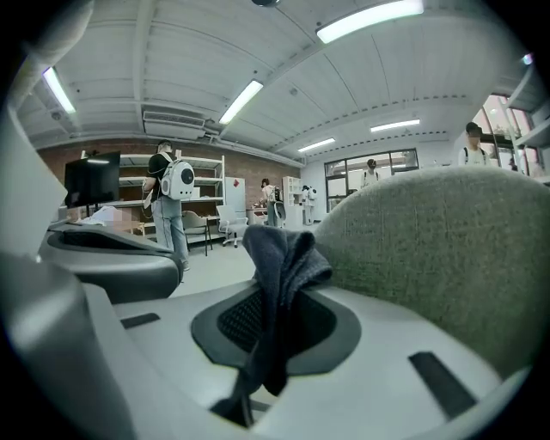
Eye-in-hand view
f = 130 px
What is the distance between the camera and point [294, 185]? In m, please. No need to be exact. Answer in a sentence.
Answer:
Measured from the camera, point [294, 185] is 5.27 m away.
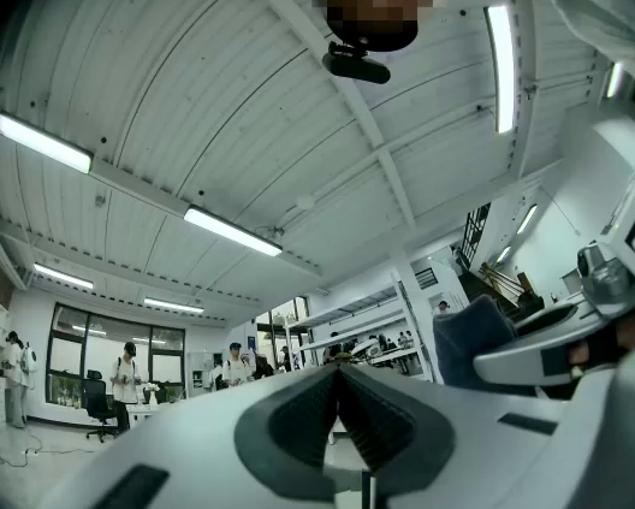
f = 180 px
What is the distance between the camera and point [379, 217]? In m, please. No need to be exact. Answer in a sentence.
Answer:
Measured from the camera, point [379, 217] is 2.67 m away.
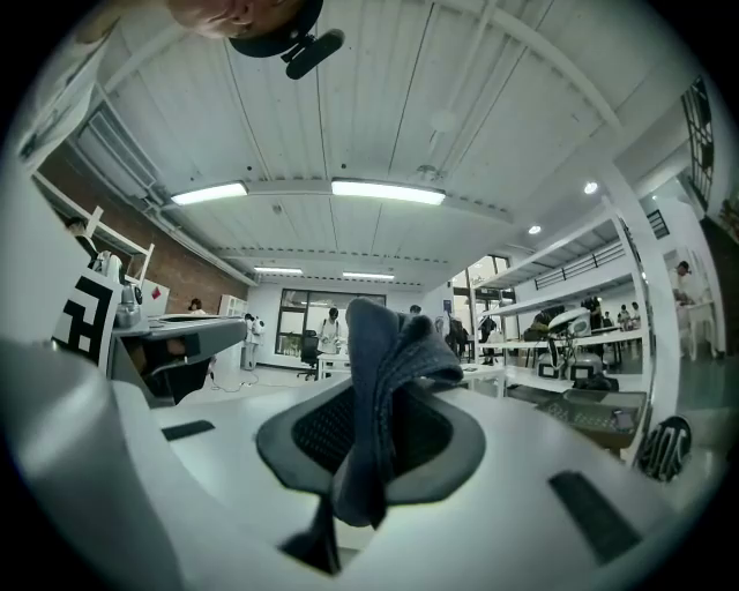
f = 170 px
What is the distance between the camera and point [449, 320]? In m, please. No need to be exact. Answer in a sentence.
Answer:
Measured from the camera, point [449, 320] is 5.46 m away.
